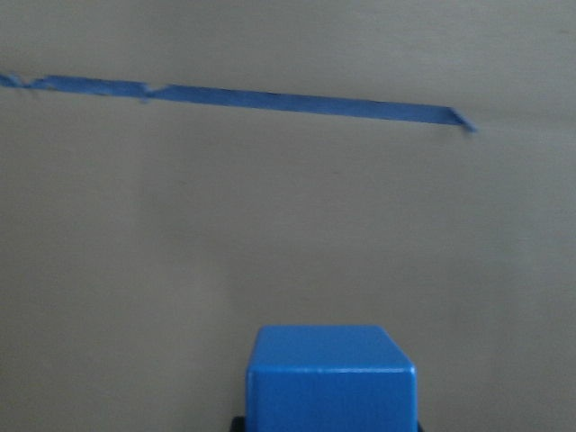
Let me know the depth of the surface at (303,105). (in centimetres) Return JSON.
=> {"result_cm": 24.7}
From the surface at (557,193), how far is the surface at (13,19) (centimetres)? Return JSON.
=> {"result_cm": 34.8}
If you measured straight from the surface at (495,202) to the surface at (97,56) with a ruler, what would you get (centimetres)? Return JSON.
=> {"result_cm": 25.5}
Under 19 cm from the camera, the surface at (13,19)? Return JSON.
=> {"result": false}
